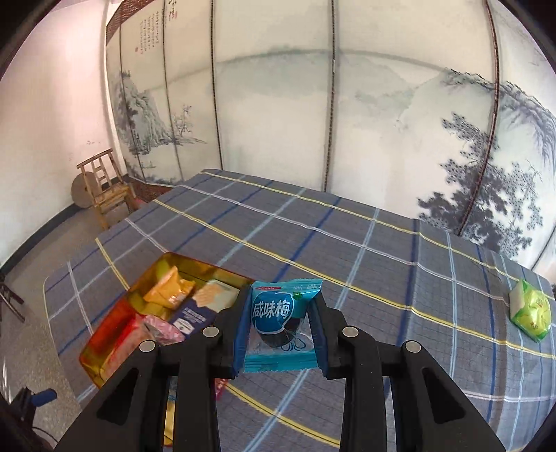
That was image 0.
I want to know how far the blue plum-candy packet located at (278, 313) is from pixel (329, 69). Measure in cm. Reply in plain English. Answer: Roughly 68.6 centimetres in a straight line.
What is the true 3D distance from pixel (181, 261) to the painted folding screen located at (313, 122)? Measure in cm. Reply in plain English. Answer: I'd say 58.3 centimetres.
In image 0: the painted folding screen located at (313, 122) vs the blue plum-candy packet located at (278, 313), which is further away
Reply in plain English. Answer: That would be the painted folding screen.
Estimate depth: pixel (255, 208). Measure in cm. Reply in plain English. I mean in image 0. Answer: Its depth is about 51.9 centimetres.
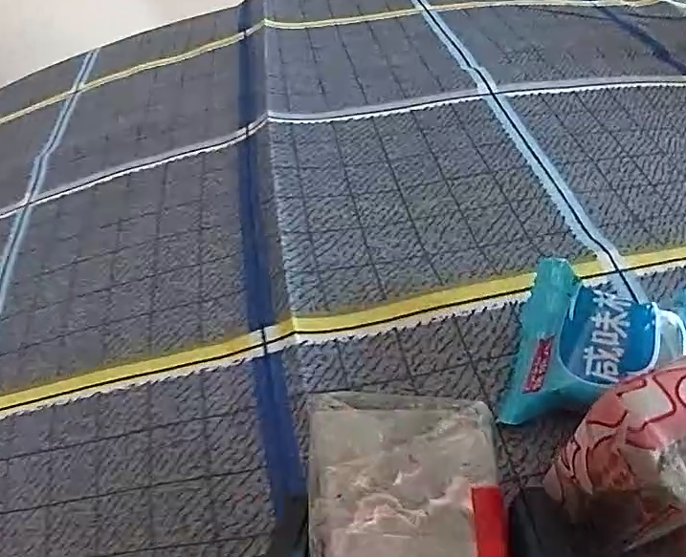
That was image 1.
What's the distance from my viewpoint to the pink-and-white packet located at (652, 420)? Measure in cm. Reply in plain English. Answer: I'd estimate 8.0 centimetres.
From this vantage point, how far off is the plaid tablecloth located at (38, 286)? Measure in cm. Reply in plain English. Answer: It's roughly 20.0 centimetres from the lens.
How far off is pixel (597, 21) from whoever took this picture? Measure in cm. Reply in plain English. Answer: Its depth is about 29.5 centimetres.
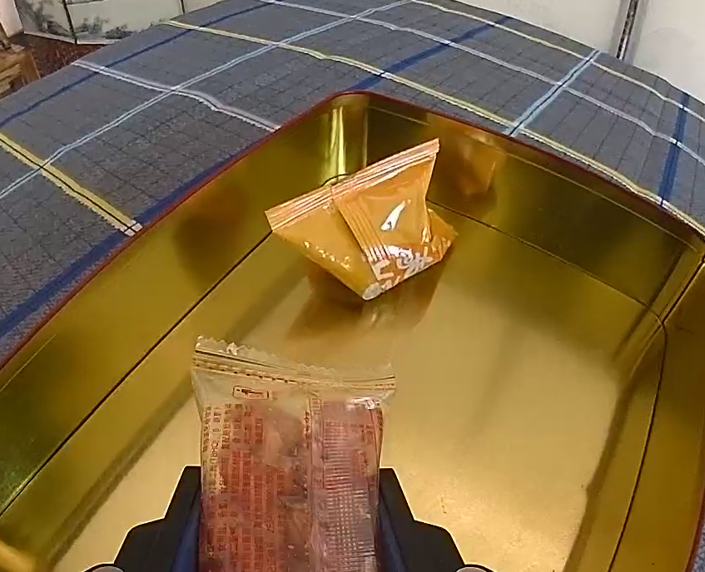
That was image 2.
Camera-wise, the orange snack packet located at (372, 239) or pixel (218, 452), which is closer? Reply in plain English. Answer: Pretty sure it's pixel (218, 452).
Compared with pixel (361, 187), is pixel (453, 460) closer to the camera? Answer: Yes
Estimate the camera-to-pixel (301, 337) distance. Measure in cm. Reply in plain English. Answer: That's 19.1 centimetres.
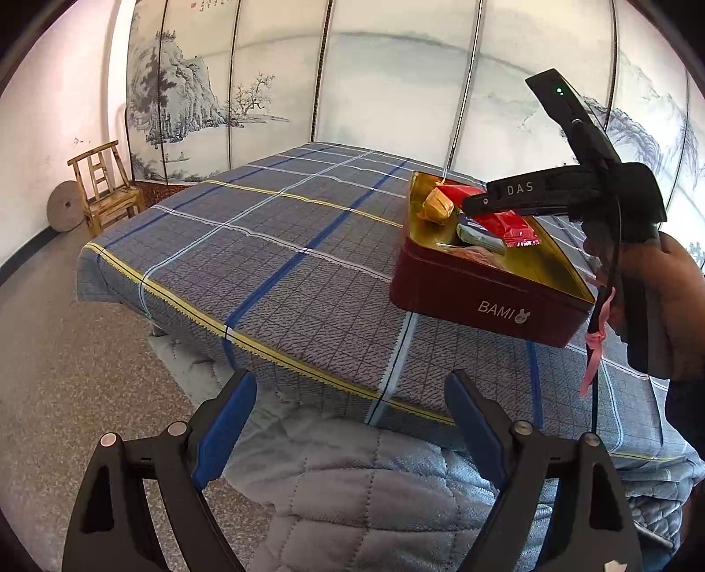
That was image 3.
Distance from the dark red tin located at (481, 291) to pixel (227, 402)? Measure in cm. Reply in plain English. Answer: About 16.7 centimetres, straight-line.
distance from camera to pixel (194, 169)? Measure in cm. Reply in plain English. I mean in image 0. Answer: About 114.1 centimetres.
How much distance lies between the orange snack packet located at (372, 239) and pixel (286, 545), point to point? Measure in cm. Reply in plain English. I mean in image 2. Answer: I get 11.5 centimetres.
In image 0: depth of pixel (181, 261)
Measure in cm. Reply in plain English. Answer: The depth is 31.7 centimetres.
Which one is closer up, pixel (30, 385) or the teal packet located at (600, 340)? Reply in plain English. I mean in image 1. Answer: the teal packet located at (600, 340)
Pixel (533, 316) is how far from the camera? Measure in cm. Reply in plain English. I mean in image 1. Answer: Roughly 14.3 centimetres.
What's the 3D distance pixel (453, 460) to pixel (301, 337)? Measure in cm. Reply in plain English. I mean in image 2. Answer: I'd say 7.2 centimetres.
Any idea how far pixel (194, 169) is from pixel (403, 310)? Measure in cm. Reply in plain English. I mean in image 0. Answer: It comes to 121.4 centimetres.
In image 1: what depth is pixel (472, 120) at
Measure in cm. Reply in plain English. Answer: I'd say 22.7 centimetres.
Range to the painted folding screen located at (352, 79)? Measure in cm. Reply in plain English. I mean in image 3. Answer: 70.5 centimetres, roughly.
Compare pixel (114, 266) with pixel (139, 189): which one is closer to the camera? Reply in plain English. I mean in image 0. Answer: It's pixel (114, 266).
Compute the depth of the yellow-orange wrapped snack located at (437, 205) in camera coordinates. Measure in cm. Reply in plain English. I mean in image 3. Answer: 30.2 centimetres or so.
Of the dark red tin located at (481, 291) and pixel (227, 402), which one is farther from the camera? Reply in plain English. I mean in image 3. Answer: Looks like the dark red tin located at (481, 291).
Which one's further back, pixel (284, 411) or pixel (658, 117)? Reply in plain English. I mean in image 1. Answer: Pixel (658, 117), by depth.
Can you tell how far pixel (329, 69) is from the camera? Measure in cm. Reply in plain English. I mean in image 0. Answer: Depth: 49.3 centimetres.
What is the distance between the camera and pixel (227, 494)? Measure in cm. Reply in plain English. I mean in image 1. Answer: Around 13.4 centimetres.
